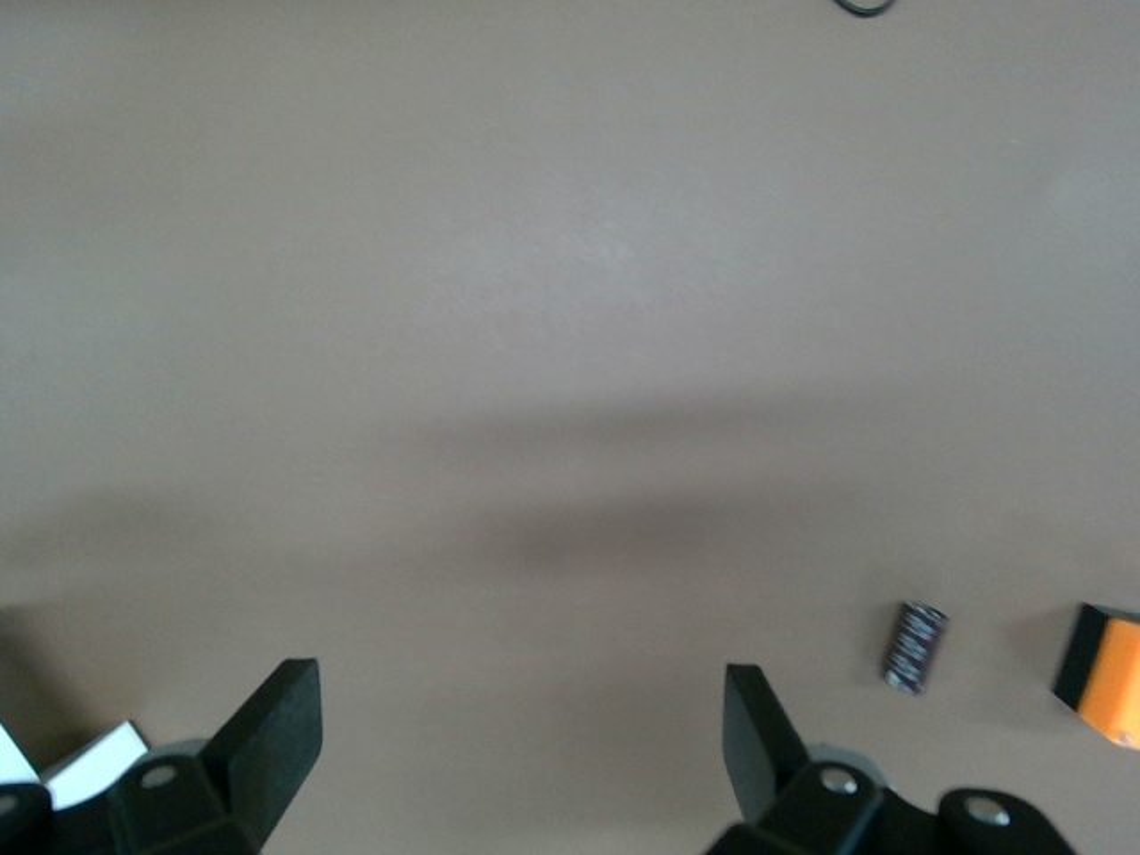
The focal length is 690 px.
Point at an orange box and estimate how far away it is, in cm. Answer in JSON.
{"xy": [1108, 695], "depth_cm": 47.7}
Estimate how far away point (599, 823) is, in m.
0.562
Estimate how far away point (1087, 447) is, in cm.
49.7
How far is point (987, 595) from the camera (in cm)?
51.8
